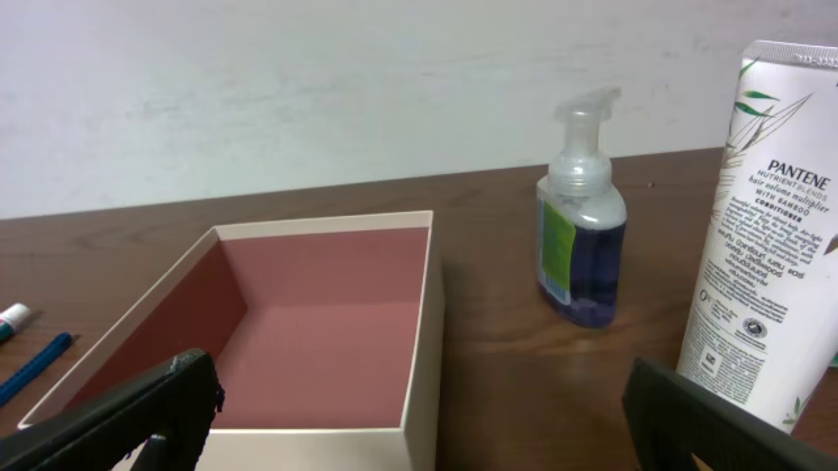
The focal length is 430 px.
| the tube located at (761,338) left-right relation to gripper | Right. |
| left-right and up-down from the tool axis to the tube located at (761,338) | Right: 147 mm, down: 44 mm. |
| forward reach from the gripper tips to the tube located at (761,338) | 74 mm. |
